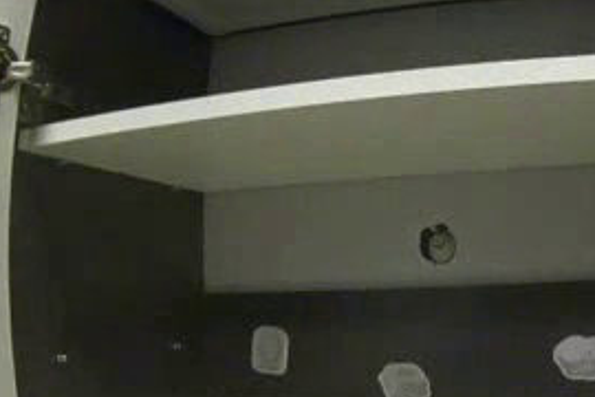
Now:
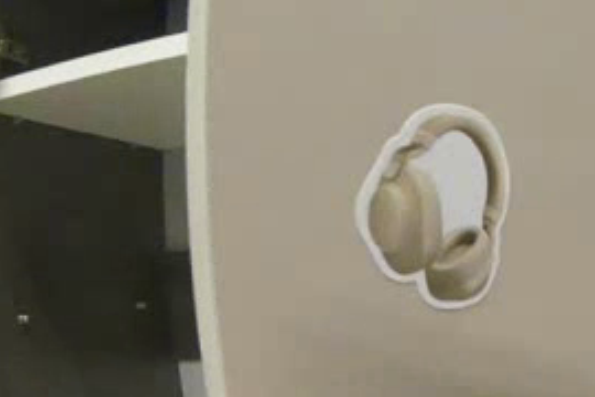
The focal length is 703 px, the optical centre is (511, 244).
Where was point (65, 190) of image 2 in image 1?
[107, 233]
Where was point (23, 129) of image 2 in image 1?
[68, 171]
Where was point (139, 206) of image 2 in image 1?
[181, 247]
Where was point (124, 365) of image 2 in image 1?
out of view
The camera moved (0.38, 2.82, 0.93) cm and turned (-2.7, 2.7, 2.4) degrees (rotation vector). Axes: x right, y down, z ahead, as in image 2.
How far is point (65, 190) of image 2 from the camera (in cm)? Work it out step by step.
In image 1: (107, 233)
Lens distortion: too large to triangulate
Depth by eye ~ 49.6 cm
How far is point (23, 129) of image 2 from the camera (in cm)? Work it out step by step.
In image 1: (68, 171)
Lens distortion: too large to triangulate
Depth by eye ~ 44.2 cm
